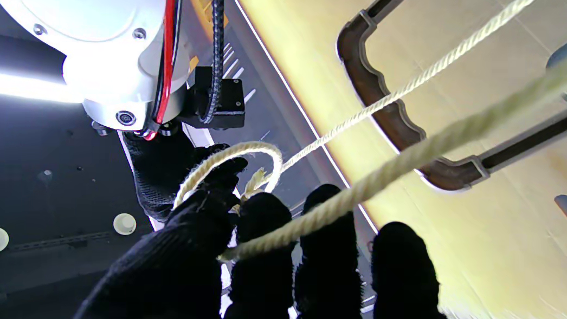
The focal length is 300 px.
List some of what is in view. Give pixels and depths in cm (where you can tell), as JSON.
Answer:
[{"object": "cord", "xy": [331, 212]}, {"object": "handle", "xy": [390, 130], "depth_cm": 19.6}]

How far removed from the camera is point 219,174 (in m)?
0.308

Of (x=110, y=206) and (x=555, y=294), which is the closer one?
(x=555, y=294)

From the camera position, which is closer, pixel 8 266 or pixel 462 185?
pixel 462 185

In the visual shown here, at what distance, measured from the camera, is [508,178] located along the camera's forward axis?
361mm

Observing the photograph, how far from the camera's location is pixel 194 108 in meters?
0.227

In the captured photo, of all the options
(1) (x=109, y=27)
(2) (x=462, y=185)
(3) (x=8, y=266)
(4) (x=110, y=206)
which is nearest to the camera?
(1) (x=109, y=27)

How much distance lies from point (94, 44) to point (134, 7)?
31mm

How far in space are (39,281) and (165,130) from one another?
85.64 inches

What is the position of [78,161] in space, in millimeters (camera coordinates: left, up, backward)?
(1725, -11, -2331)

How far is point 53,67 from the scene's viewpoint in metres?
2.635

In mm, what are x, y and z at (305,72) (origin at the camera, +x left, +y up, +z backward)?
(-34, 142, -505)

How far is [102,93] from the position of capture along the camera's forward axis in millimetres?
181

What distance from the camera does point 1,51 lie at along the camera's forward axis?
7.768ft

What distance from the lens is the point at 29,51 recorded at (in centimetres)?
254.3

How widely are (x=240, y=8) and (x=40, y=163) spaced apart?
2.360 m

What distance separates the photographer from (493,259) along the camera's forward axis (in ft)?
1.193

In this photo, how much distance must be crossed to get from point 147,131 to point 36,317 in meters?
2.149
